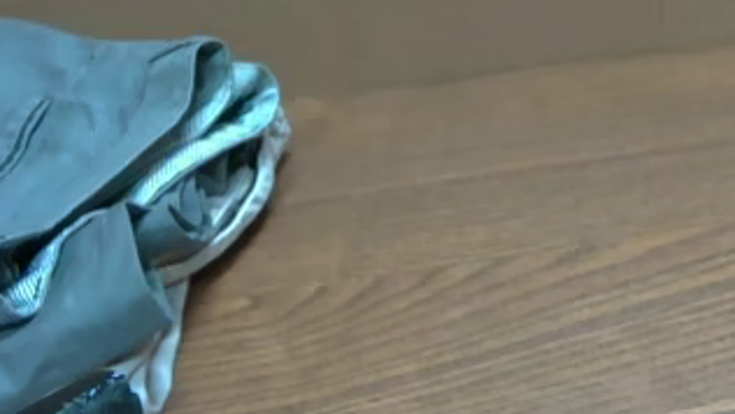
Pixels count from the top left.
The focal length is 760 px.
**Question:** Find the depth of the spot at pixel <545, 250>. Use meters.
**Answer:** 0.407 metres.

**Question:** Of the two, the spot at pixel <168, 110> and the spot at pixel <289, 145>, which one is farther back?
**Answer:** The spot at pixel <289, 145>.

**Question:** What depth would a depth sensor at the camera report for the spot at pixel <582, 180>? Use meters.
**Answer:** 0.460 metres.

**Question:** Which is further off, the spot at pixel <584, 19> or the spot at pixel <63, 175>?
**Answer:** The spot at pixel <584, 19>.

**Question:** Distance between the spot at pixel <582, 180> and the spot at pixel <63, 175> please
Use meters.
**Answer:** 0.285 metres.

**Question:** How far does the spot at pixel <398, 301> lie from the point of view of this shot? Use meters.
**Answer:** 0.394 metres.

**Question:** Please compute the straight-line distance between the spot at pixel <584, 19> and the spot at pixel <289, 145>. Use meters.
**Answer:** 0.255 metres.

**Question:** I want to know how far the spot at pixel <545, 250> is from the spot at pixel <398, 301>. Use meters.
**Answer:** 0.085 metres.

